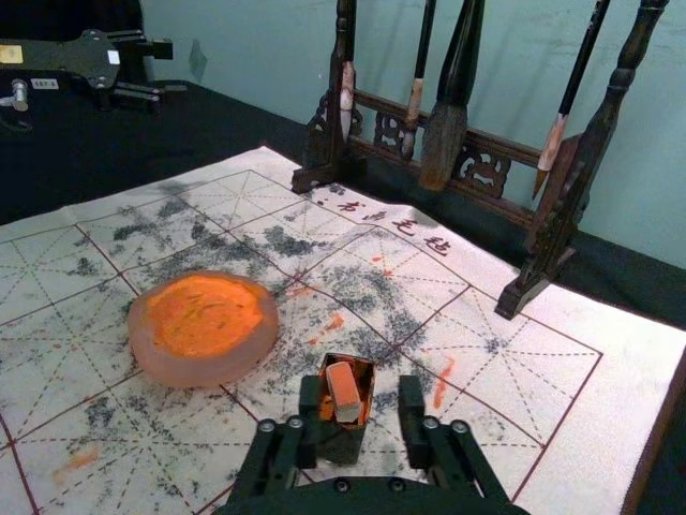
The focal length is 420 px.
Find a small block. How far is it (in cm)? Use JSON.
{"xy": [344, 392], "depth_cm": 18.5}
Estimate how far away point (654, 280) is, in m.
0.350
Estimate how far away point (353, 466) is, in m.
0.215
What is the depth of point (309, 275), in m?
0.335
